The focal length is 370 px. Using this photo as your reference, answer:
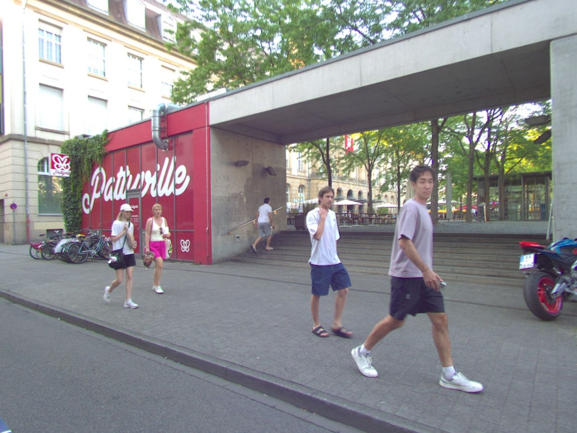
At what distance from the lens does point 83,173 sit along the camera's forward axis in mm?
16053

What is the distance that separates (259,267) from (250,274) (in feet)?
4.66

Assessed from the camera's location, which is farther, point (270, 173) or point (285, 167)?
point (285, 167)

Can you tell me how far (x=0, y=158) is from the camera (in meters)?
25.2

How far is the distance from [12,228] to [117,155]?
1515 centimetres

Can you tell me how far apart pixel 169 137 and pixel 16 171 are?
18347 millimetres

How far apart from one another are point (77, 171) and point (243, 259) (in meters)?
10.1

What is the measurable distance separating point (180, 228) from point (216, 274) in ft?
11.6

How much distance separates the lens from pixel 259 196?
13077 mm

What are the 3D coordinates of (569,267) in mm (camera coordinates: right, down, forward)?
(3742, 668, 5183)

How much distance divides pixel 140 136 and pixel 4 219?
68.0 feet

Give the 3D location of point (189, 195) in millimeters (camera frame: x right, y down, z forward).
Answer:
(-3248, -663, 11871)

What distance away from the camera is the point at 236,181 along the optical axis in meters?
12.1

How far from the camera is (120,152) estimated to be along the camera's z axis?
14350 mm

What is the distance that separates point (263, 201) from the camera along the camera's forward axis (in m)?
11.9

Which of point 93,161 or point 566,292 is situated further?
point 93,161

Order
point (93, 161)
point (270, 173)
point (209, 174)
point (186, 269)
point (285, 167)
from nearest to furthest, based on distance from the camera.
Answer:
point (186, 269)
point (209, 174)
point (270, 173)
point (285, 167)
point (93, 161)

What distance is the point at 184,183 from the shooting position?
39.4 ft

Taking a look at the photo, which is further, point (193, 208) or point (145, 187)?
point (145, 187)

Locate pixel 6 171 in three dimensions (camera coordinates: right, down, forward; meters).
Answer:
(-19.50, -2.99, 24.33)

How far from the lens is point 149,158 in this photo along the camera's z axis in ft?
43.2

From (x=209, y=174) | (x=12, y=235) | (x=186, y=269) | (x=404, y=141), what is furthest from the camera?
(x=404, y=141)

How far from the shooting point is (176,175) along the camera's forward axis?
12.3m
